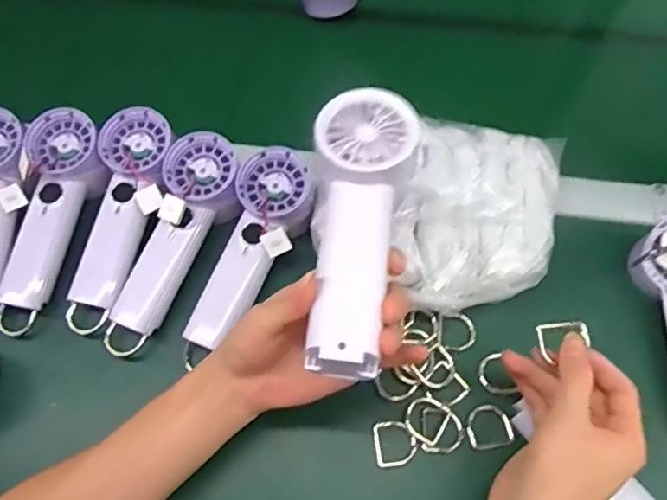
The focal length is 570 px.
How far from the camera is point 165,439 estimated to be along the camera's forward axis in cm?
38.1

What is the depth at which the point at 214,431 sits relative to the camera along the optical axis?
38.8 cm

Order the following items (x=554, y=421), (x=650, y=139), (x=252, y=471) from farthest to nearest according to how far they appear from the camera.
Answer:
1. (x=650, y=139)
2. (x=252, y=471)
3. (x=554, y=421)

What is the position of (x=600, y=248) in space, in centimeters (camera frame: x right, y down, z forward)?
(24.2, -0.1, 52.6)

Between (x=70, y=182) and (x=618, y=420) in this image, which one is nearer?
(x=618, y=420)

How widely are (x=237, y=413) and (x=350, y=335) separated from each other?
12.8cm

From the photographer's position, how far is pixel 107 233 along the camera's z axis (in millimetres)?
480

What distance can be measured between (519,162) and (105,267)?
0.367 metres

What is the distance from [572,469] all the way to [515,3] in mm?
750

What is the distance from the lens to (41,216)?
47.7 centimetres

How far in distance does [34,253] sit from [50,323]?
0.198 ft

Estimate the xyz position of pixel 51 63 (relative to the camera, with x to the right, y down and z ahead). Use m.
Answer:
(-0.479, -0.317, 0.965)

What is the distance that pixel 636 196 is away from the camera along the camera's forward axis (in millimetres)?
541

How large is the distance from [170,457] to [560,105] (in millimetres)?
604

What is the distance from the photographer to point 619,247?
0.521m

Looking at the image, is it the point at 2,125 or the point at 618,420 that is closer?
the point at 618,420

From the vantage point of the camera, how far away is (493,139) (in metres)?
0.524

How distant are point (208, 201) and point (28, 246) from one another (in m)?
0.156

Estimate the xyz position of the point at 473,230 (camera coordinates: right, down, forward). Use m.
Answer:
(0.115, -0.016, 0.476)

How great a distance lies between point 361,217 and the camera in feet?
1.095

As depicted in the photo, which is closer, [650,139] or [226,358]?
[226,358]

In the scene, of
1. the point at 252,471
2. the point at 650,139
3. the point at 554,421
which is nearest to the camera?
the point at 554,421

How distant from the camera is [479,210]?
0.479 meters
